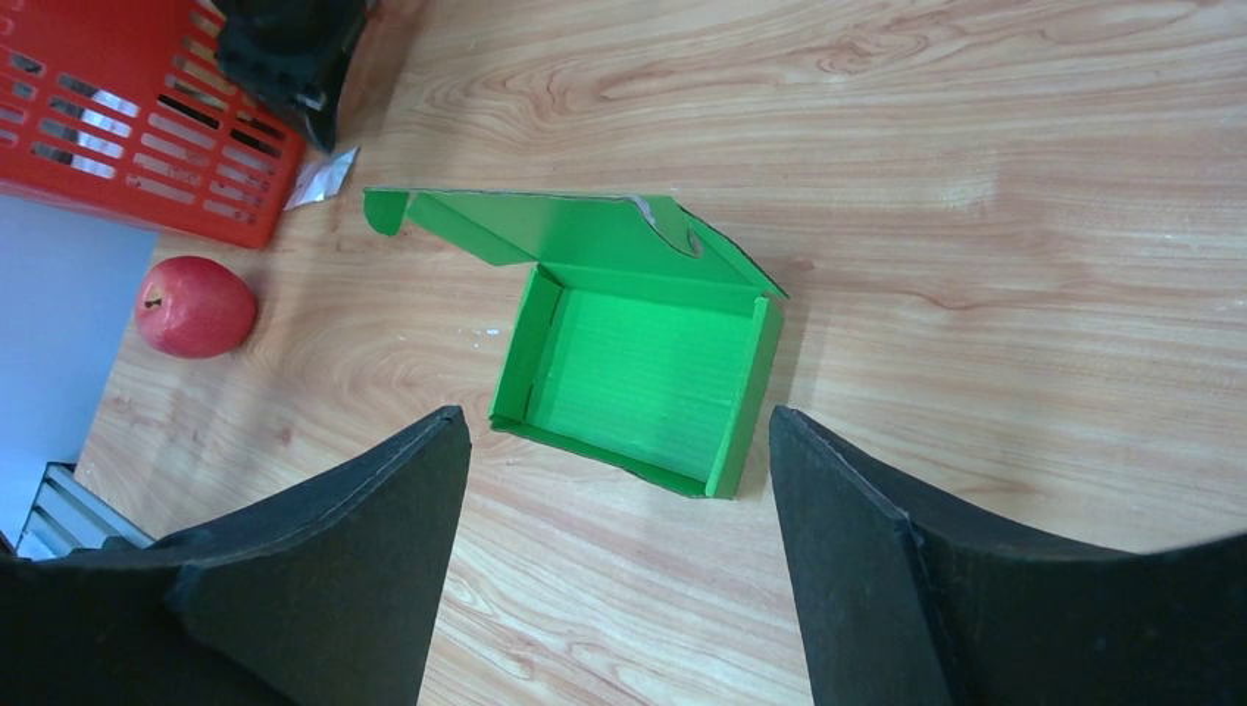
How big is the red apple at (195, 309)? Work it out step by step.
Physical span ≈ 7.6 cm
Edge pixels: (180, 356), (212, 260)
Span in pixels = √((212 - 180)² + (356 - 260)²) = 101 px
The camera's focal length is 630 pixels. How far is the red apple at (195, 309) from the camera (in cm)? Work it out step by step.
Depth = focal length × physical span / span in pixels = 630 × 7.6 / 101 = 47.4 cm
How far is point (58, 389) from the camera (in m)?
0.655
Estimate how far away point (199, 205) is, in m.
0.467
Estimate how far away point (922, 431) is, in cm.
22.8
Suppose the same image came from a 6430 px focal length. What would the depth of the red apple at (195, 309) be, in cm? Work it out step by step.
Depth = focal length × physical span / span in pixels = 6430 × 7.6 / 101 = 483.8 cm
